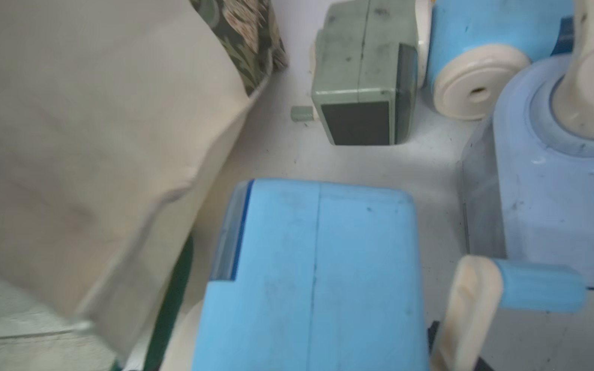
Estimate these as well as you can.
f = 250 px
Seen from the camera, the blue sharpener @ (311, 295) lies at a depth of 0.06 meters.
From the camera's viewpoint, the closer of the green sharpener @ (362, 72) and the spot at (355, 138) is the green sharpener @ (362, 72).
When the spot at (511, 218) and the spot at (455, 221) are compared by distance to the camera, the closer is the spot at (511, 218).
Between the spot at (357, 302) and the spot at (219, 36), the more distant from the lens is the spot at (219, 36).
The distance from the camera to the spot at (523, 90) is 0.12 meters.
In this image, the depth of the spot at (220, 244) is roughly 0.07 meters.
